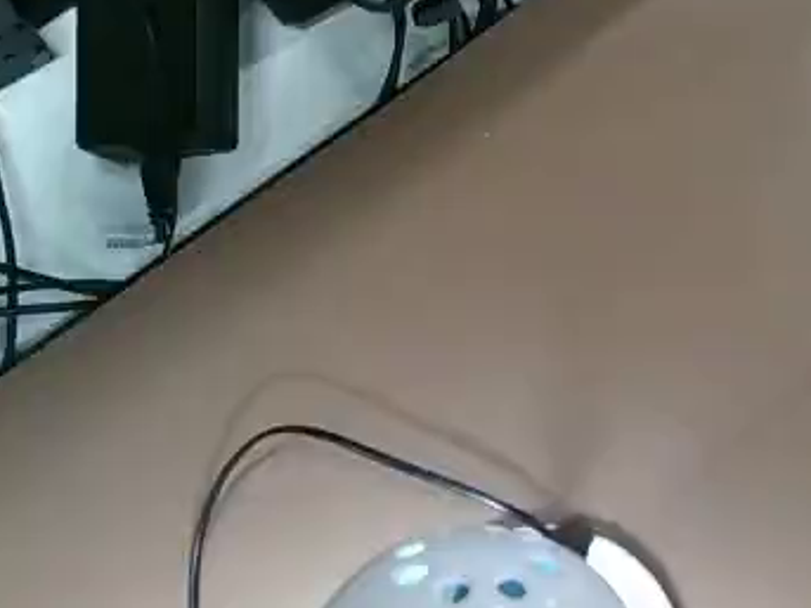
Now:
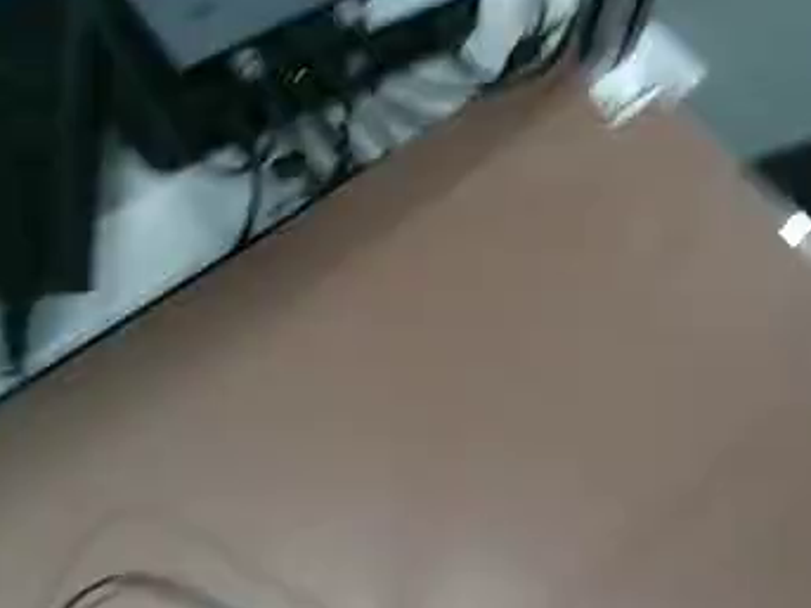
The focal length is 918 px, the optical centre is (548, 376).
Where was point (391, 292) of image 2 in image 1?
[550, 141]
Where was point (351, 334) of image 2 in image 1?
[509, 188]
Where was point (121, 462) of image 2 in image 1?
[279, 327]
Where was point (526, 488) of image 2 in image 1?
[706, 349]
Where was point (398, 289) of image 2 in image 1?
[557, 138]
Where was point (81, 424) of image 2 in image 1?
[236, 289]
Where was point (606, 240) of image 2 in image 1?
[782, 77]
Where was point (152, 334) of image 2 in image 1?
[301, 193]
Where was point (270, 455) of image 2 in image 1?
[432, 317]
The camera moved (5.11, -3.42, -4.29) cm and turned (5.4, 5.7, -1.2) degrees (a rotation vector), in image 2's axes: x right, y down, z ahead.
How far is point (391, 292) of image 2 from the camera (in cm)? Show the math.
In image 1: (550, 141)
Lens distortion: small
Without the rotation = (550, 141) rotated by (-5.4, -5.7, 1.2) degrees = (463, 230)
Parallax in x = 463 - 391 = 72 px
Pixels from centre = 463 - 548 = -85 px
Depth = (focal length * move right - pixels from centre * move ahead) / parallax = (918 * 5.11 - (-85) * (-4.29)) / 72 = (4690.98 - 364.65) / 72 = 4326.33 / 72 = 60.1 cm
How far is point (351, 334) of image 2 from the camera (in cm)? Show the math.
In image 1: (509, 188)
Lens distortion: small
Without the rotation = (509, 188) rotated by (-5.4, -5.7, 1.2) degrees = (421, 274)
Parallax in x = 421 - 351 = 70 px
Pixels from centre = 421 - 548 = -127 px
Depth = (focal length * move right - pixels from centre * move ahead) / parallax = (918 * 5.11 - (-127) * (-4.29)) / 70 = (4690.98 - 544.83) / 70 = 4146.15 / 70 = 59.2 cm
